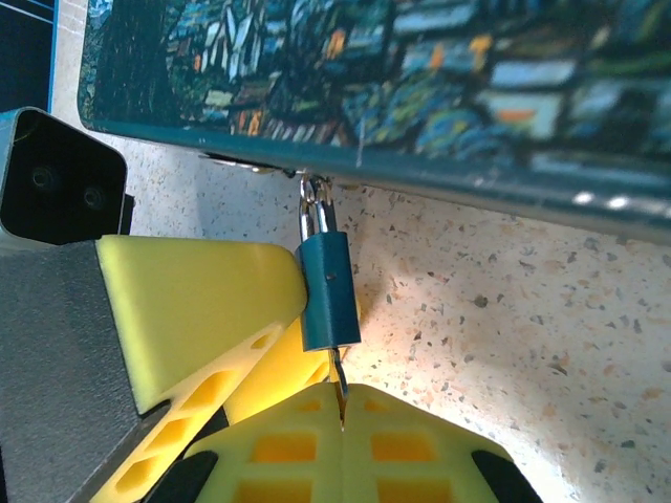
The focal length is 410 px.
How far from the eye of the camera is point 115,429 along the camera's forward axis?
65 millimetres

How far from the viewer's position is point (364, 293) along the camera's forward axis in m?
0.140

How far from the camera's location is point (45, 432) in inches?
2.73

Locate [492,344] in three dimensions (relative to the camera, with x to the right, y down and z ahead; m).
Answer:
(0.041, 0.024, 0.109)

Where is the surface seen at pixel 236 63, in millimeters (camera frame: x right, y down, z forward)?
(-17, -33, 71)

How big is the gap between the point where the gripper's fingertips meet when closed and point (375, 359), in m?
0.044

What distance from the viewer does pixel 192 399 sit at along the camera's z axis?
7.7cm

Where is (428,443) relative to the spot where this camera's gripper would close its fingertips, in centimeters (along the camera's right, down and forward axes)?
(1.4, -0.2, -2.3)

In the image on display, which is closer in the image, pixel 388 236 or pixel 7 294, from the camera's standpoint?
pixel 7 294

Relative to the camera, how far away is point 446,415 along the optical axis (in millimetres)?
117

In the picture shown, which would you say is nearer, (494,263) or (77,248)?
(77,248)

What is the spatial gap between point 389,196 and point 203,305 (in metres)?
0.078

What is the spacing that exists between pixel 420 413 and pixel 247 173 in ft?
0.485

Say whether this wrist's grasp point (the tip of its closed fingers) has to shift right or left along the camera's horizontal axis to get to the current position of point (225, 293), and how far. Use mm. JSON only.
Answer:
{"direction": "left", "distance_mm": 23}

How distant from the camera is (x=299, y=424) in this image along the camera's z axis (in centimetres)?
7.3

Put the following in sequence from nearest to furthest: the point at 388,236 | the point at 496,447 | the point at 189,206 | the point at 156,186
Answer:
1. the point at 496,447
2. the point at 388,236
3. the point at 189,206
4. the point at 156,186

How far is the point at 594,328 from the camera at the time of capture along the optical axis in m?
0.092

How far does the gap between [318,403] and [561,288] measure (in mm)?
64

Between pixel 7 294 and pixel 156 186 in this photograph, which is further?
pixel 156 186

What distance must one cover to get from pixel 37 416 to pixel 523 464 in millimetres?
106

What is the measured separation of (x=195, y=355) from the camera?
71 millimetres

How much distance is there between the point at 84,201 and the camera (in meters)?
0.144

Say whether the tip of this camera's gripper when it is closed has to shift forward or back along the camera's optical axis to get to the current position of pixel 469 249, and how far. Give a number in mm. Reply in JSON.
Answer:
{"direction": "forward", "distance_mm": 22}

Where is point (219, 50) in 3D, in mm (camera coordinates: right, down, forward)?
(-21, -37, 74)

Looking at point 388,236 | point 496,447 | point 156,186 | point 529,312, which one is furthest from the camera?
point 156,186

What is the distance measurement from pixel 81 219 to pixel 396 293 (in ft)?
0.366

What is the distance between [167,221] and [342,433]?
21.8 cm
